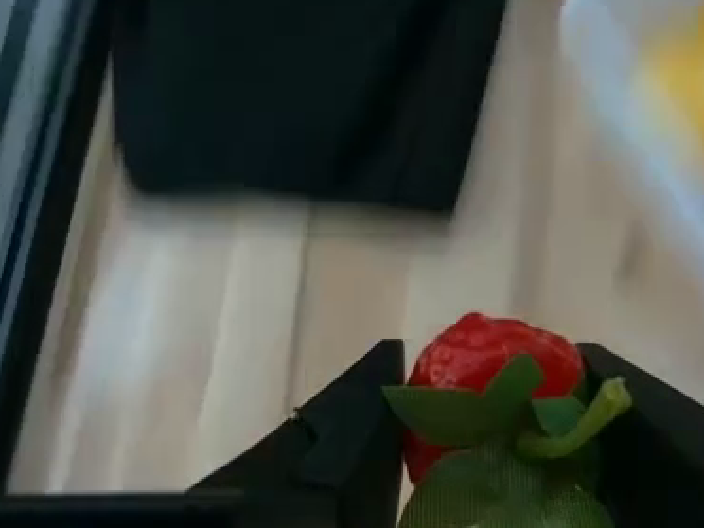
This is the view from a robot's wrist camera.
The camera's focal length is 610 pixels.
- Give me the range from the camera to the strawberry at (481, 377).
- It's 9.1 cm away.
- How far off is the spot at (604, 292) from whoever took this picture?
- The camera is 28.1 cm from the spot at (604, 292).
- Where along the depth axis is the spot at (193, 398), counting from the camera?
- 35.9 cm.
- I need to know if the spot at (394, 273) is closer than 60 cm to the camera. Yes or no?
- yes
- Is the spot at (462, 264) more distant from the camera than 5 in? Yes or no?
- yes
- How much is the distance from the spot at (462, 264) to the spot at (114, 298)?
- About 21.4 cm.
